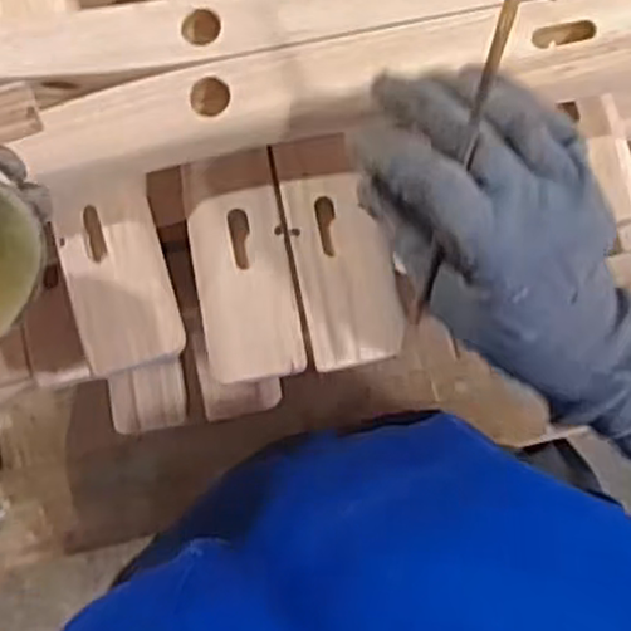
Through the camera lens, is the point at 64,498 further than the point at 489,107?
Yes

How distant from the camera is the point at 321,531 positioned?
0.356 meters

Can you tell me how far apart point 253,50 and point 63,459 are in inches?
13.08

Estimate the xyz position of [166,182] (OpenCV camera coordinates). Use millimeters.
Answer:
(-74, -67, 447)

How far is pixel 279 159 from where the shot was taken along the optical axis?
423 millimetres

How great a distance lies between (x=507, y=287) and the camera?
337 mm

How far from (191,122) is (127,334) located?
0.337 ft

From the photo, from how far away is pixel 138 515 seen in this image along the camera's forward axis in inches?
24.04

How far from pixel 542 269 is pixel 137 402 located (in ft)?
0.945

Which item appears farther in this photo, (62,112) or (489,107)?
(62,112)

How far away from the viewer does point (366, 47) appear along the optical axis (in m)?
0.390

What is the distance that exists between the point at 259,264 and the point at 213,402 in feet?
0.494

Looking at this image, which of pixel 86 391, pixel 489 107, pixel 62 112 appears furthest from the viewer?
pixel 86 391

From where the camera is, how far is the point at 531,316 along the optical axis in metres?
0.346

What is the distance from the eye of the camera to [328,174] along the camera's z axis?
42.0 centimetres

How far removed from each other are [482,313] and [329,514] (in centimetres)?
9.7

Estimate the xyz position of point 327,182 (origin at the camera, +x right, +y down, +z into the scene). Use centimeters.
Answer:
(0.6, -6.3, 42.1)

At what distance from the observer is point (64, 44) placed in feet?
1.301

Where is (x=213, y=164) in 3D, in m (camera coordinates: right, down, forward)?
(-0.049, -0.073, 0.427)

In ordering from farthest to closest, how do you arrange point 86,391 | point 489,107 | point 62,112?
point 86,391 → point 62,112 → point 489,107

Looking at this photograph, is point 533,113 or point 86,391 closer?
point 533,113

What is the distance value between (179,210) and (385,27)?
0.135m

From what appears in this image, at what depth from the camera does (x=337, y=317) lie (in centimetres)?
41.8
